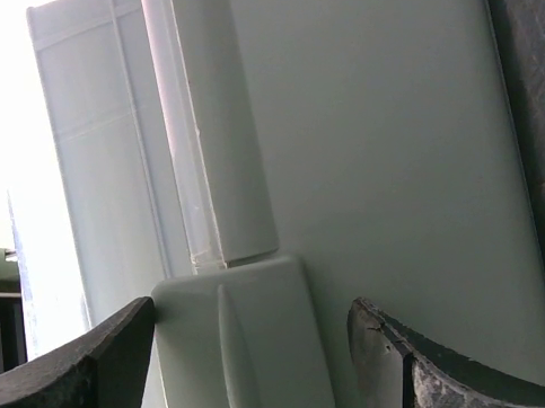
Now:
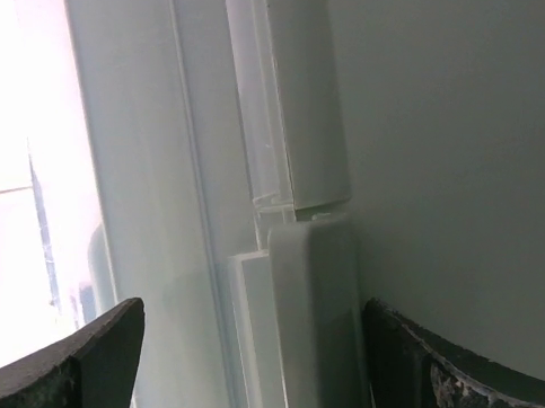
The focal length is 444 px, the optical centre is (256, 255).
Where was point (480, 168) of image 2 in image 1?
[403, 214]
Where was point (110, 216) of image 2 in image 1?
[86, 273]
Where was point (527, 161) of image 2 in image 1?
[452, 204]
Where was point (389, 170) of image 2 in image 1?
[314, 222]
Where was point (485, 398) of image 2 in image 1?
on the gripper
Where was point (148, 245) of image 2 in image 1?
[119, 297]
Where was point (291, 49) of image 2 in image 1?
[212, 118]
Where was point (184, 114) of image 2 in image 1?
[143, 178]
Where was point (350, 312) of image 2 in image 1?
moved
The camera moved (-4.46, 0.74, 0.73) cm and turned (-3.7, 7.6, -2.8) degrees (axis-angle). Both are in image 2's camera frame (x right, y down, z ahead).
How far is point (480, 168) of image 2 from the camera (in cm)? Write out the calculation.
Same point in image 1: (403, 214)
Lens distortion: small
Without the rotation = (403, 214) rotated by (3.7, -7.6, 2.8) degrees = (343, 192)
Shift in x = 343 − 480 = -137 px
Pixels from centre = 343 − 256 = 87 px
Depth = (focal length × move right − pixels from centre × move ahead) / shift = (444 × (-4.46) − 87 × 0.73) / (-137) = (-1980.24 − 63.51) / (-137) = -2043.75 / (-137) = 14.9 cm
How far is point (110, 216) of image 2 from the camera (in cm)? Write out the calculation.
Same point in image 1: (86, 273)
Lens distortion: small
Without the rotation = (86, 273) rotated by (3.7, -7.6, 2.8) degrees = (14, 234)
Shift in x = 14 − 110 = -96 px
Pixels from centre = 14 − 256 = -242 px
Depth = (focal length × move right − pixels from centre × move ahead) / shift = (444 × (-4.46) − (-242) × 0.73) / (-96) = (-1980.24 − (-176.66)) / (-96) = -1803.58 / (-96) = 18.8 cm
